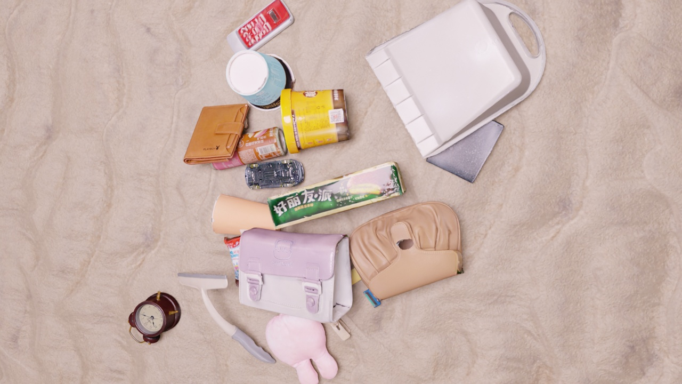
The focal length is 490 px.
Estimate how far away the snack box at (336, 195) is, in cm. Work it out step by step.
Edges: (271, 214), (401, 177)
Real size ≈ 24.9 cm
Size in pixels = √((401 − 271)² + (214 − 177)²) = 135 px
Depth = focal length × real size ÷ size in pixels = 490 × 24.9 ÷ 135 = 90.4 cm
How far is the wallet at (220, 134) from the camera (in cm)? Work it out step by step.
Edges: (184, 161), (248, 105)
Real size ≈ 16.2 cm
Size in pixels = √((248 − 184)² + (161 − 105)²) = 85 px
Depth = focal length × real size ÷ size in pixels = 490 × 16.2 ÷ 85 = 93.4 cm
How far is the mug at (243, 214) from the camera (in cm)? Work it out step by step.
Edges: (211, 216), (274, 224)
Real size ≈ 12.3 cm
Size in pixels = √((274 − 211)² + (224 − 216)²) = 64 px
Depth = focal length × real size ÷ size in pixels = 490 × 12.3 ÷ 64 = 94.2 cm
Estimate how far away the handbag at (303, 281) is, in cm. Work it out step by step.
Edges: (238, 276), (352, 277)
Real size ≈ 20.1 cm
Size in pixels = √((352 − 238)² + (277 − 276)²) = 114 px
Depth = focal length × real size ÷ size in pixels = 490 × 20.1 ÷ 114 = 86.4 cm
